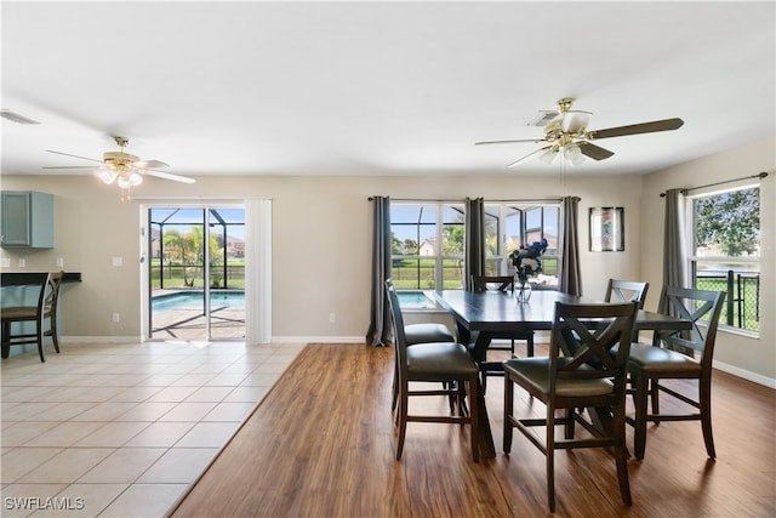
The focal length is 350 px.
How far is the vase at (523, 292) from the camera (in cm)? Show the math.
Edges: (526, 279), (519, 303)
Real size: about 19.6 cm
Size in the image = sqrt((526 - 519)^2 + (303 - 279)^2) = 25 px
Distance = focal length * real size / size in the image = 350 * 19.6 / 25 = 274.4 cm
